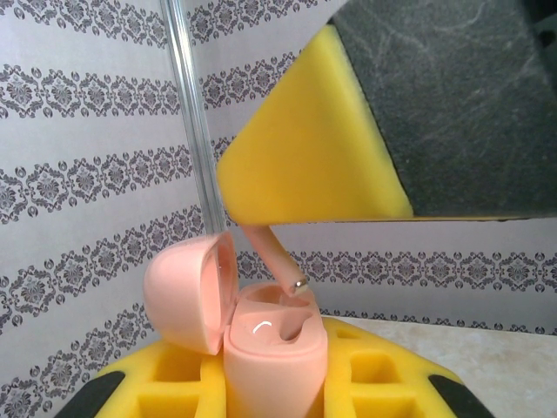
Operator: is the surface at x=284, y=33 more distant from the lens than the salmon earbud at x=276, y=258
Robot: yes
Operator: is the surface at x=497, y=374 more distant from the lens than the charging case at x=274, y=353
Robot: yes
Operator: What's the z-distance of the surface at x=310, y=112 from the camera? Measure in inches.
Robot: It's 2.4 in away.
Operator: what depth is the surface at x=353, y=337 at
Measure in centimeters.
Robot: 8.7 cm.
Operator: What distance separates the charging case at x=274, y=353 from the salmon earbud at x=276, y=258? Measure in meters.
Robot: Approximately 0.021 m.
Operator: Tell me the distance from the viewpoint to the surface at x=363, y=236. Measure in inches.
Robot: I'd say 26.6 in.
